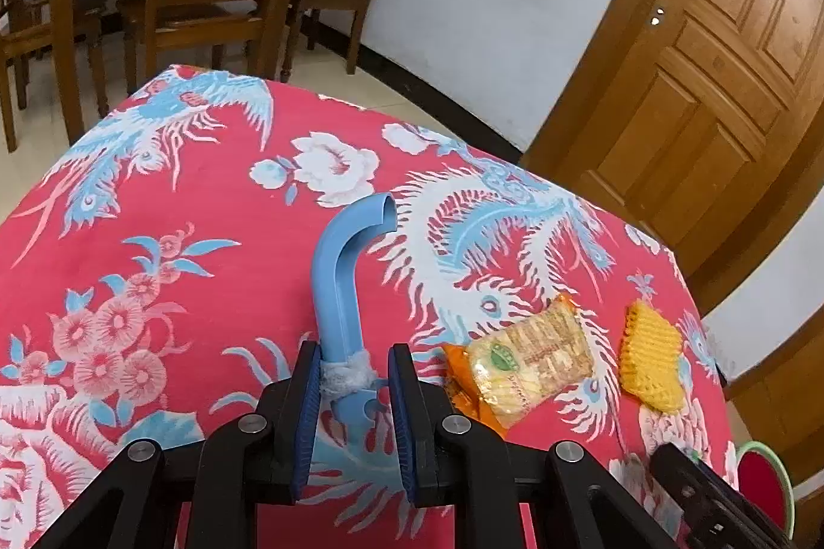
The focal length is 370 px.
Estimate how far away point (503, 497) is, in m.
0.053
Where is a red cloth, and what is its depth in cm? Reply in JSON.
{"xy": [138, 297], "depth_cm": 13.9}
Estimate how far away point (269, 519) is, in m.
0.101
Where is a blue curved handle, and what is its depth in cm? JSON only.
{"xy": [371, 216], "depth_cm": 11.3}
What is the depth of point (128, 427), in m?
0.106
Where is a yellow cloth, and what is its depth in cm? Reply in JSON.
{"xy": [651, 346], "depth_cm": 18.8}
